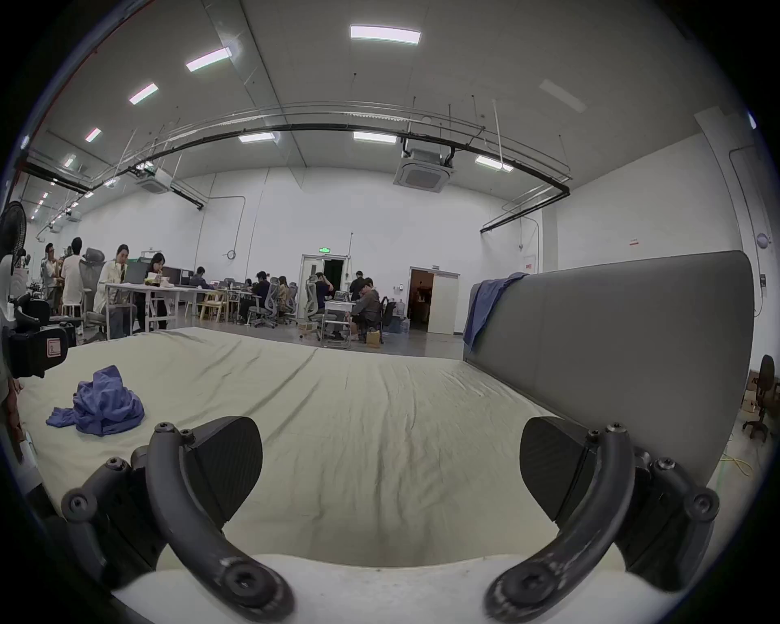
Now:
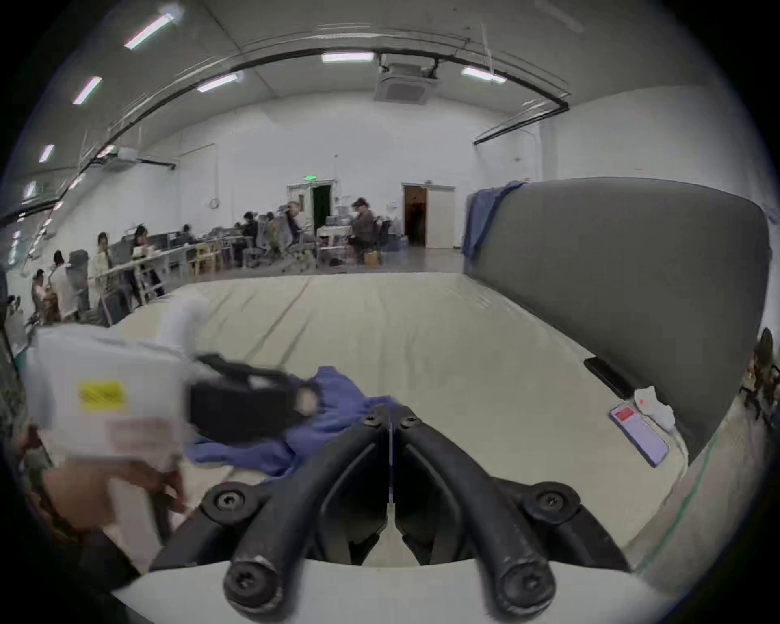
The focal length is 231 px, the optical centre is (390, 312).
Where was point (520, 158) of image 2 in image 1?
[523, 245]
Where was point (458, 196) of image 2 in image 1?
[462, 283]
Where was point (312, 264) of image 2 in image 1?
[315, 336]
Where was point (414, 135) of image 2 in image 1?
[426, 221]
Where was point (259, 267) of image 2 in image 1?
[263, 328]
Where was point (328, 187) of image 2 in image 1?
[340, 262]
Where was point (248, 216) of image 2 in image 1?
[260, 275]
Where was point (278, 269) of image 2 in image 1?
[281, 333]
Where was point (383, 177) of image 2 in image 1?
[392, 259]
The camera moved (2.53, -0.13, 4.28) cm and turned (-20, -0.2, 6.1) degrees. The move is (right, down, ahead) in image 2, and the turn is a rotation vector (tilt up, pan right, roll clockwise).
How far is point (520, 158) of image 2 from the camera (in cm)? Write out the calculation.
In image 1: (523, 245)
Lens distortion: too large to triangulate
Depth by eye ≈ 602.0 cm
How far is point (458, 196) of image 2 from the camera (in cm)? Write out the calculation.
In image 1: (462, 283)
Lens distortion: too large to triangulate
Depth by eye ≈ 662.4 cm
